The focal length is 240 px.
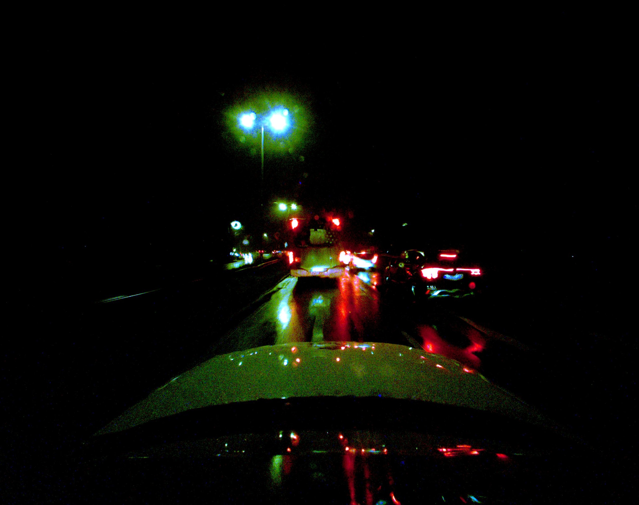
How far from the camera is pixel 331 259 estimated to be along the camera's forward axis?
35.7 feet

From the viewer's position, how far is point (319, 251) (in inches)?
427

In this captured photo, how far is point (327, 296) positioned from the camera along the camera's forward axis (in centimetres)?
1080

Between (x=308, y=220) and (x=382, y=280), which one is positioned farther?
(x=382, y=280)

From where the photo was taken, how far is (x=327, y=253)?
429 inches

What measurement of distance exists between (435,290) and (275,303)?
14.7 feet

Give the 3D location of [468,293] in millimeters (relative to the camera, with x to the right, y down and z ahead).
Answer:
(3575, 1029, 5926)

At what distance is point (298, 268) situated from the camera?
10865 mm

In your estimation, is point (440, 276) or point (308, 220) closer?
point (440, 276)

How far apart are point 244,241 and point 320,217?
72.9m

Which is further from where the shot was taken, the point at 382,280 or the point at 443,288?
the point at 382,280

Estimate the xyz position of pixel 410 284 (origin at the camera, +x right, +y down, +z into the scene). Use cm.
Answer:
(254, 96, 699)

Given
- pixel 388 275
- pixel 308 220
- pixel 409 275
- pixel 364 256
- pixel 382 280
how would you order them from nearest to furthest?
1. pixel 409 275
2. pixel 388 275
3. pixel 308 220
4. pixel 382 280
5. pixel 364 256

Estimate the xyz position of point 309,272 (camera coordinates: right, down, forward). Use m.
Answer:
(-0.68, 0.95, 10.89)

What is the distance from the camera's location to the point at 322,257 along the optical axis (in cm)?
1085

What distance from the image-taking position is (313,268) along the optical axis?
35.8 feet

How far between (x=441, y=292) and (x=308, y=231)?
6.37m

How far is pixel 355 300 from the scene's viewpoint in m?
7.29

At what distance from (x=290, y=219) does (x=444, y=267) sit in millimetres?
6845

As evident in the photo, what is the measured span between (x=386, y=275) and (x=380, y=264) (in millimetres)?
8605

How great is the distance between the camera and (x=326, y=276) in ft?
35.7

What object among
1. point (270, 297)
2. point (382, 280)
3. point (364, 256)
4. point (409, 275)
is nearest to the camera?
point (409, 275)

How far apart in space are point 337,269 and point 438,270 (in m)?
5.35
